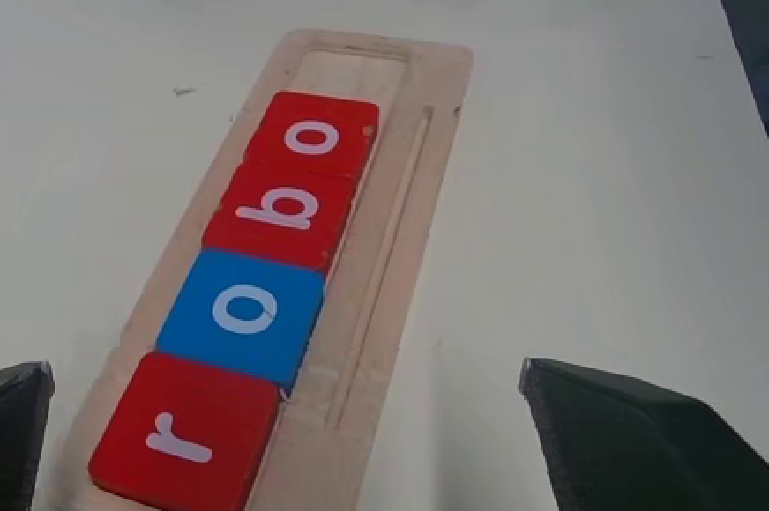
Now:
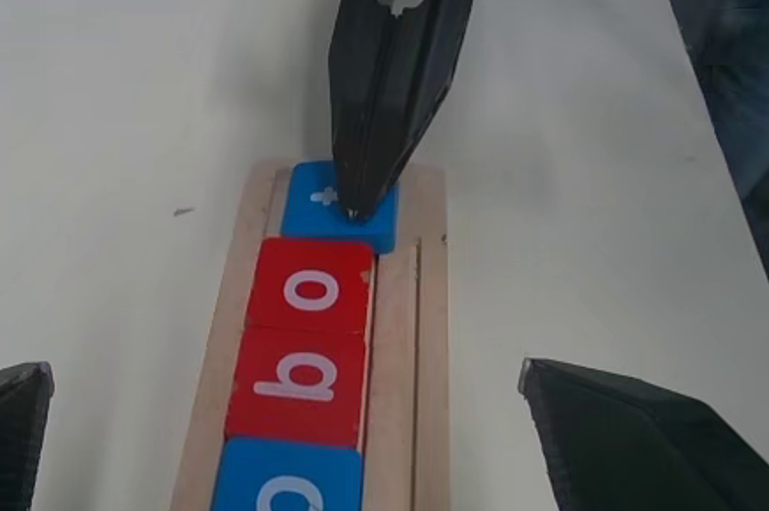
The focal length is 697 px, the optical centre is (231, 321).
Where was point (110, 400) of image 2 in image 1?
[106, 219]
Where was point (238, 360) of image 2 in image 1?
[228, 187]
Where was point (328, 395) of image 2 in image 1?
[305, 225]
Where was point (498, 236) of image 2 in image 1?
[513, 121]
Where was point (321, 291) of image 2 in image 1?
[321, 139]
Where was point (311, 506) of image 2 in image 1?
[264, 312]
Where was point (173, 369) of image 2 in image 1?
[171, 200]
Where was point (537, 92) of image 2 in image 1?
[590, 1]
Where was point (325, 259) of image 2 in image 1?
[332, 113]
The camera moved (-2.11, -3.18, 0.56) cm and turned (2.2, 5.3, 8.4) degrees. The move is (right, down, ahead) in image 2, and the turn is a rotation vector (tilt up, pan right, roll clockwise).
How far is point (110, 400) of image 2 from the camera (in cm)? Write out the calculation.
Match in image 1: (106, 219)
Lens distortion: small
Corrected for the turn = (106, 219) rotated by (-2.2, -5.3, -8.4) degrees = (27, 269)
Shift in y = 269 - 400 = -131 px
Pixels from centre = 269 - 321 = -52 px
Depth = (focal length · move down - pixels from centre · move ahead) / shift = (697 · (-3.18) - (-52) · 0.56) / (-131) = (-2216.46 - (-29.12)) / (-131) = -2187.34 / (-131) = 16.7 cm
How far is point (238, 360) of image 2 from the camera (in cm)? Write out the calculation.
Match in image 1: (228, 187)
Lens distortion: small
Corrected for the turn = (228, 187) rotated by (-2.2, -5.3, -8.4) degrees = (146, 220)
Shift in y = 220 - 360 = -140 px
Pixels from centre = 220 - 321 = -101 px
Depth = (focal length · move down - pixels from centre · move ahead) / shift = (697 · (-3.18) - (-101) · 0.56) / (-140) = (-2216.46 - (-56.56)) / (-140) = -2159.9 / (-140) = 15.4 cm
